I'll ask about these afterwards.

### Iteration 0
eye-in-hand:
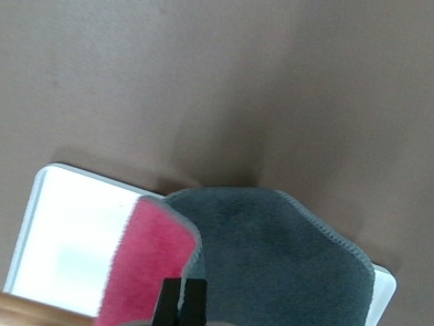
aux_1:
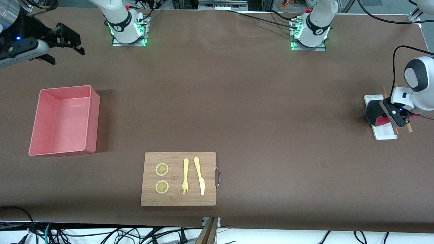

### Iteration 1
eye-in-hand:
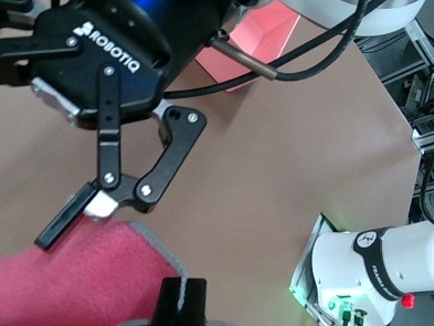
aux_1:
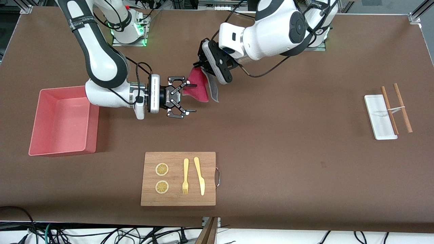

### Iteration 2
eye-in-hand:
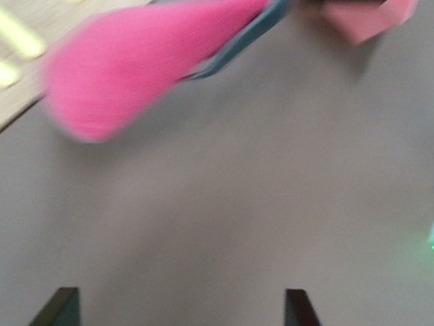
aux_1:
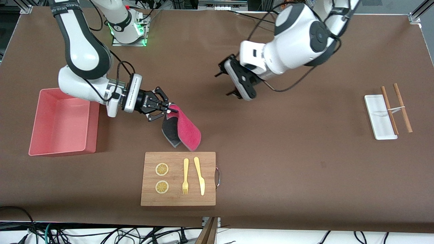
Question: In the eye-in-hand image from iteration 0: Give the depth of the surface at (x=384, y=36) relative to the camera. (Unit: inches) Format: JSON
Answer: {"result_in": 9.6}

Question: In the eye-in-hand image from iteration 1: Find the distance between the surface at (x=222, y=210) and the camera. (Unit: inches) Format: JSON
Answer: {"result_in": 28.7}

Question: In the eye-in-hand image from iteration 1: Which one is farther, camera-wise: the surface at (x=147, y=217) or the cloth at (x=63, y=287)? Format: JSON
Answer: {"result": "surface at (x=147, y=217)"}

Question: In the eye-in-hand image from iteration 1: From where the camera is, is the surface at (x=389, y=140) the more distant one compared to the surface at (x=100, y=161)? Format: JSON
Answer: {"result": true}

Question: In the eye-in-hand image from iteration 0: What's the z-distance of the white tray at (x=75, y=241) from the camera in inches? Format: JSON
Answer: {"result_in": 10.4}

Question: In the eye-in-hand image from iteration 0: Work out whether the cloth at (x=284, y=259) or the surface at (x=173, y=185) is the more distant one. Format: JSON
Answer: {"result": "surface at (x=173, y=185)"}

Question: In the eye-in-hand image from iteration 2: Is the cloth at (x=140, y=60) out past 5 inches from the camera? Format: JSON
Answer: {"result": true}

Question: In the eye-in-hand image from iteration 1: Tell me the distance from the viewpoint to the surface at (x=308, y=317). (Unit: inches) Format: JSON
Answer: {"result_in": 31.3}

